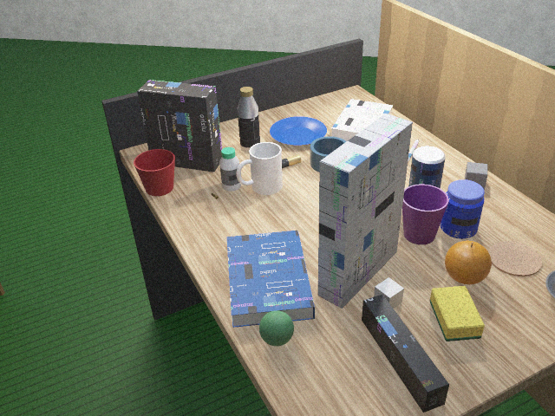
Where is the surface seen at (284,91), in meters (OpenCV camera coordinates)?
(0.018, -0.326, 1.620)

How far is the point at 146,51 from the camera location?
3.65 m

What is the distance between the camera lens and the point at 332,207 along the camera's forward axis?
0.91 m

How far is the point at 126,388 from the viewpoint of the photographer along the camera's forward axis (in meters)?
1.65

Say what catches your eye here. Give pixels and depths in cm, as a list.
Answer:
- book (358, 118): 150.9 cm
- cup (156, 178): 127.2 cm

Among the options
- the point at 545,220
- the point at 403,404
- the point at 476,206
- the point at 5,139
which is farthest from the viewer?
the point at 5,139

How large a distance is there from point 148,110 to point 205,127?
0.14 m

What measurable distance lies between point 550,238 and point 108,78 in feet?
9.14

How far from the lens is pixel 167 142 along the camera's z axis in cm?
136.7

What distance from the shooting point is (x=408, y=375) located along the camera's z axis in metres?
0.87

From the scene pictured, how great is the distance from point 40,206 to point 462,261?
6.141 ft

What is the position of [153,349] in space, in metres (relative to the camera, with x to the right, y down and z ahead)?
(-0.378, 0.431, 1.761)

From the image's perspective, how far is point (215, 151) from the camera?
136.9cm

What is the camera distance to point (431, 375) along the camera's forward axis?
2.771 feet

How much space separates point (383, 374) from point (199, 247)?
1.480 feet

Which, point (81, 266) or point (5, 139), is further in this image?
point (5, 139)

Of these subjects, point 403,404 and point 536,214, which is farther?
point 536,214

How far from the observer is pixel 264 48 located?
358.4 cm
